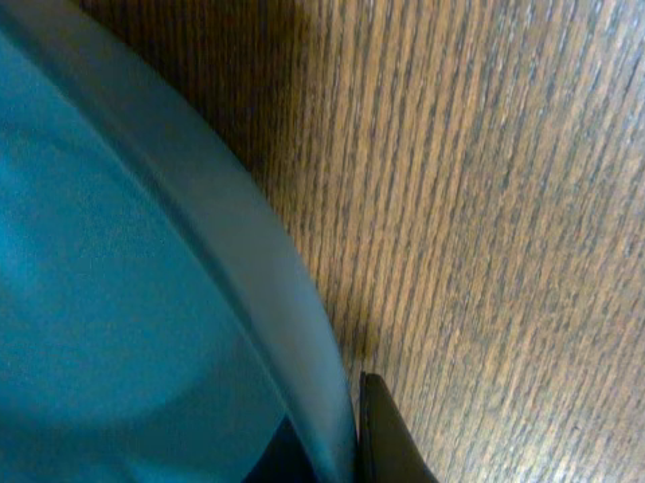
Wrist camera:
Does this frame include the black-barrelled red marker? no
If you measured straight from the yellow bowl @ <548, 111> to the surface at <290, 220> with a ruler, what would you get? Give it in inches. yellow bowl not visible
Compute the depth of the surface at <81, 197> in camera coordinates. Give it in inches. 4.0
